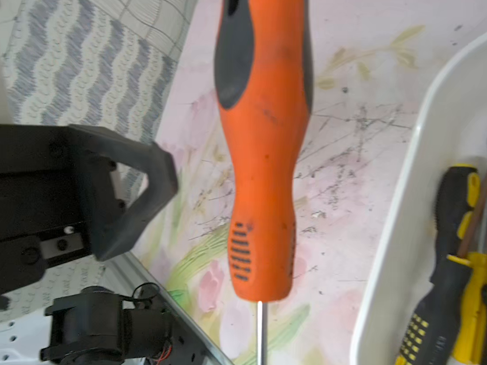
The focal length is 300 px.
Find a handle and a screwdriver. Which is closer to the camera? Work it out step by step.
Handle: at (263, 51), depth ≈ 6.7 cm
Screwdriver: at (435, 321), depth ≈ 19.3 cm
Compare the depths: 6.7 < 19.3
Closer: handle
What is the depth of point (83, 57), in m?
0.55
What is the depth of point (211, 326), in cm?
39.7
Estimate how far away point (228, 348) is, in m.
0.37
